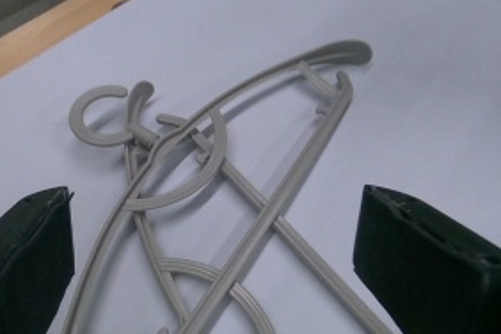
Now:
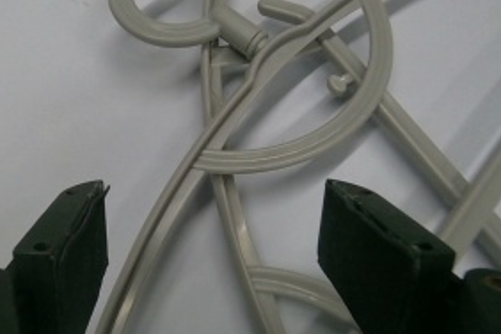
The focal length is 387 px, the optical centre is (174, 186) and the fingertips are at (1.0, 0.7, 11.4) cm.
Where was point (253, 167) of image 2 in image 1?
[156, 205]
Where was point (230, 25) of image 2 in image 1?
[138, 133]
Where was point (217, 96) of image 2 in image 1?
[134, 171]
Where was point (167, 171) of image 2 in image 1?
[109, 217]
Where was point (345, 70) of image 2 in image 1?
[204, 150]
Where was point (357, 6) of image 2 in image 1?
[208, 115]
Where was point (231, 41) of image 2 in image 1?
[140, 141]
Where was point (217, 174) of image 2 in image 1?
[136, 212]
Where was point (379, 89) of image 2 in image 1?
[220, 156]
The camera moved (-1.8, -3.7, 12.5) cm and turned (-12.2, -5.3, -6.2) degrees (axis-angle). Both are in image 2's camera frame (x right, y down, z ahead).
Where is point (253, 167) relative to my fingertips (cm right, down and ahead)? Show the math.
In image 1: (156, 205)
Lens distortion: small
With the camera's turn undone = (156, 205) rotated by (12.2, 5.3, 6.2) degrees = (194, 122)
Shift in x = 194 - 253 = -59 px
Pixels from centre = 194 - 174 = 20 px
Depth = (focal length * move right - pixels from centre * move ahead) / shift = (387 * (-1.8) - 20 * 12.5) / (-59) = (-696.6 - 250) / (-59) = -946.6 / (-59) = 16.0 cm
Right of the camera = (x - centre x) * depth / focal length = (253 - 174) * 16.0 / 387 = 3.3 cm
Down from the camera = (y - centre y) * depth / focal length = (167 - 186) * 16.0 / 387 = -0.8 cm
Offset = (right, down, depth) - fingertips = (3.3, -0.8, 16.0) - (1.0, 0.7, 11.4) = (2.3, -1.5, 4.6) cm
If I closed now, would that point be between the fingertips? no
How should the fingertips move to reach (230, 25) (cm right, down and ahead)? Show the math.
In image 1: (138, 133)
Lens distortion: small
With the camera's turn undone = (138, 133) rotated by (12.2, 5.3, 6.2) degrees = (184, 44)
Shift in x = 184 - 230 = -46 px
Pixels from centre = 184 - 174 = 10 px
Depth = (focal length * move right - pixels from centre * move ahead) / shift = (387 * (-1.8) - 10 * 12.5) / (-46) = (-696.6 - 125) / (-46) = -821.6 / (-46) = 17.9 cm
Right of the camera = (x - centre x) * depth / focal length = (230 - 174) * 17.9 / 387 = 2.6 cm
Down from the camera = (y - centre y) * depth / focal length = (25 - 186) * 17.9 / 387 = -7.4 cm
Offset = (right, down, depth) - fingertips = (2.6, -7.4, 17.9) - (1.0, 0.7, 11.4) = (1.6, -8.1, 6.5) cm
If I closed now, would that point be between the fingertips? no
